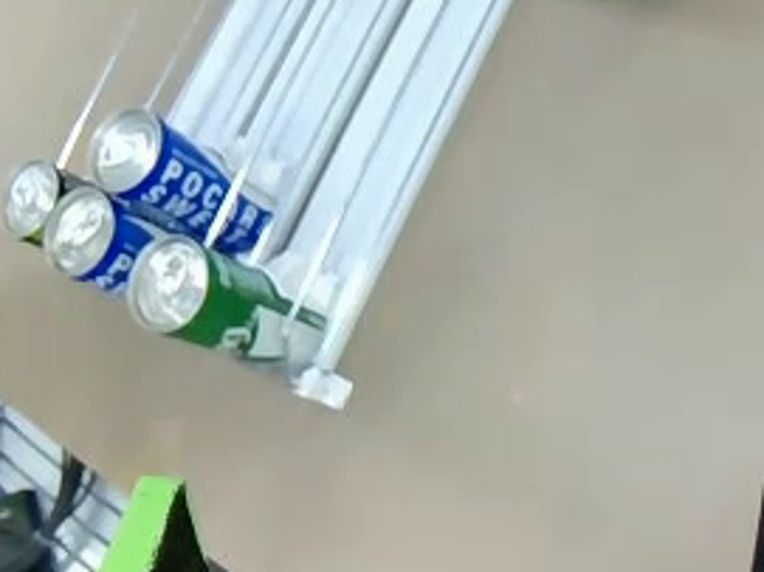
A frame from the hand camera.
**How wide should I open the fingers to get around the green can @ <193, 294>?**
Close to 46 mm.

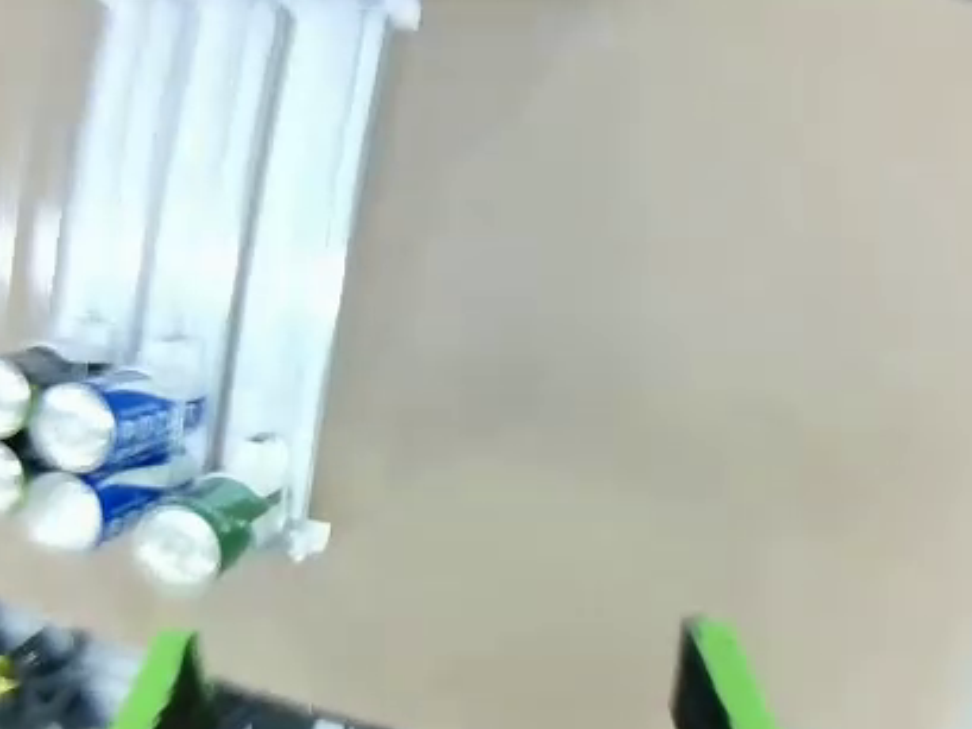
**How wide should I open the fingers to get around the can @ <115, 421>?**
Close to 57 mm.

